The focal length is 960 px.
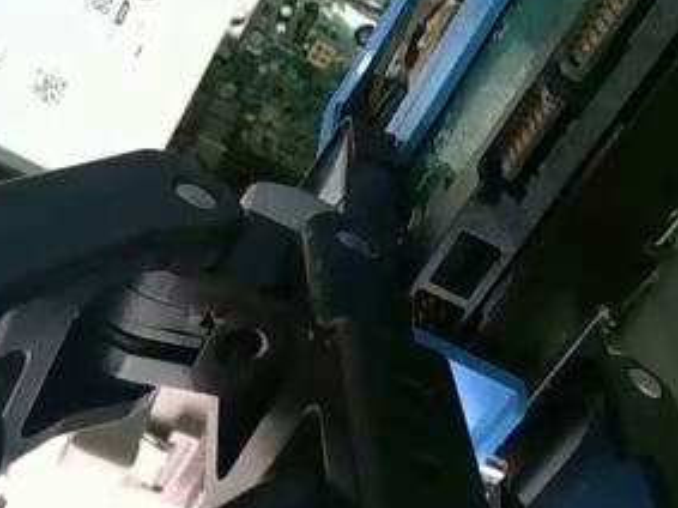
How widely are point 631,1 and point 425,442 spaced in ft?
0.192

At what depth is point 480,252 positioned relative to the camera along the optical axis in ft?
0.402

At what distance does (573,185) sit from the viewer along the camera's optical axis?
11.7 cm

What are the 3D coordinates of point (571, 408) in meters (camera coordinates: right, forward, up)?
(0.031, 0.124, -0.020)

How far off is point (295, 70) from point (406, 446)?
0.377 metres

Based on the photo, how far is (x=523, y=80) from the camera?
0.119 meters

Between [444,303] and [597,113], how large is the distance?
31 mm

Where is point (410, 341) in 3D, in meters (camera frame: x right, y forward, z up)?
(0.007, 0.097, -0.009)

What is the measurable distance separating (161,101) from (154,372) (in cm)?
21.0

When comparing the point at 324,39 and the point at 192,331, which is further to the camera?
the point at 324,39

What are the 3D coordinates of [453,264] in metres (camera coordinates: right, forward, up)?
(0.015, 0.123, -0.001)

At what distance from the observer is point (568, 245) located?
120mm

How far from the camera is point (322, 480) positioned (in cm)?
8.3

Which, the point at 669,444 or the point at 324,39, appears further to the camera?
the point at 324,39

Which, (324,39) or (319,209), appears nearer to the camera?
(319,209)

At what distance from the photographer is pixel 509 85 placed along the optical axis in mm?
123

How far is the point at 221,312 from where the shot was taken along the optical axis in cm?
10.9

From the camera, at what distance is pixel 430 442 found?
8.4 centimetres

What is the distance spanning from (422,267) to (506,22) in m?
0.038

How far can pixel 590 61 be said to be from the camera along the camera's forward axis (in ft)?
0.369

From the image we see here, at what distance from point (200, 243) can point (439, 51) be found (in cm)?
6.2
